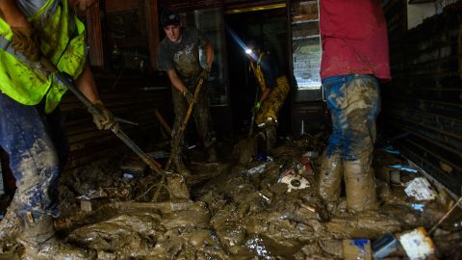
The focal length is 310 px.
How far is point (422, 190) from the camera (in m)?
2.557
